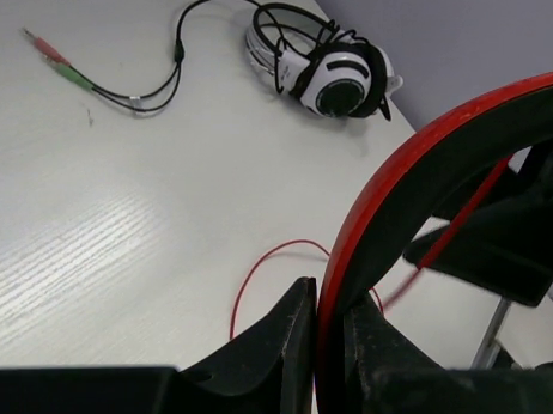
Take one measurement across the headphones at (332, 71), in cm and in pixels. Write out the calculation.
Real span ≈ 20.1 cm
Endpoints: (249, 27), (387, 100)
Apparent span = √((387 - 249)² + (100 - 27)²) = 156 px
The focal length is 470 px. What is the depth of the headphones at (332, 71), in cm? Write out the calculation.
Distance from the camera = focal length × real span / apparent span = 470 × 20.1 / 156 = 60.6 cm
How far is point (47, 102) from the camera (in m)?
0.422
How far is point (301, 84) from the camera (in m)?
0.586
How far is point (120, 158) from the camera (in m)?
0.445
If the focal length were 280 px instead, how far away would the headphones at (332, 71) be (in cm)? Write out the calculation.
Distance from the camera = focal length × real span / apparent span = 280 × 20.1 / 156 = 36.1 cm
